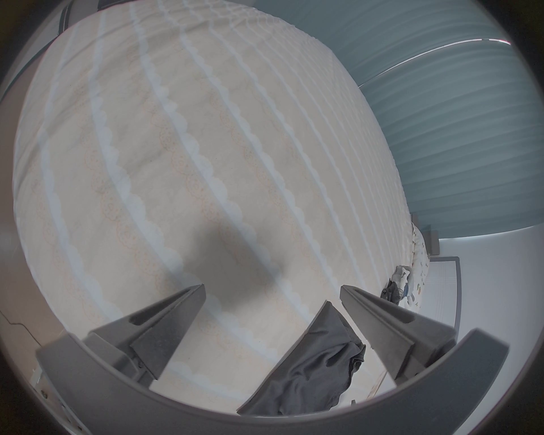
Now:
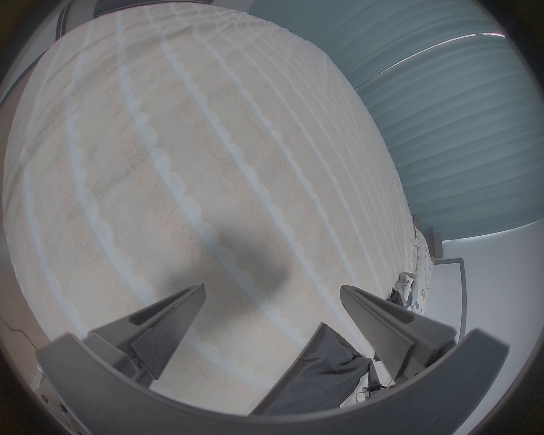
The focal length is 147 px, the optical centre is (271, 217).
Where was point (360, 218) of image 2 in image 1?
[360, 209]
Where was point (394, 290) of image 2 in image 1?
[391, 280]
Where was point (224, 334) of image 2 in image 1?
[243, 304]
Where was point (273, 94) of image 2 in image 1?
[285, 91]
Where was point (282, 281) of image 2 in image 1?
[294, 257]
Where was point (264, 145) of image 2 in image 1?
[278, 137]
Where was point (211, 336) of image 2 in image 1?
[232, 306]
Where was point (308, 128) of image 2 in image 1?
[315, 124]
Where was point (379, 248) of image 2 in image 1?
[377, 238]
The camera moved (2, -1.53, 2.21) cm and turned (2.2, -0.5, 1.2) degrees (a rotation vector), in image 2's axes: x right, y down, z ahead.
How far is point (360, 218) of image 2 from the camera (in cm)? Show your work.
Match in image 1: (360, 209)
Lens distortion: too large to triangulate
Depth ~ 30.2 cm
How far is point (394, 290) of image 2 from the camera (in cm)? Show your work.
Match in image 1: (391, 280)
Lens distortion: too large to triangulate
Depth ~ 41.2 cm
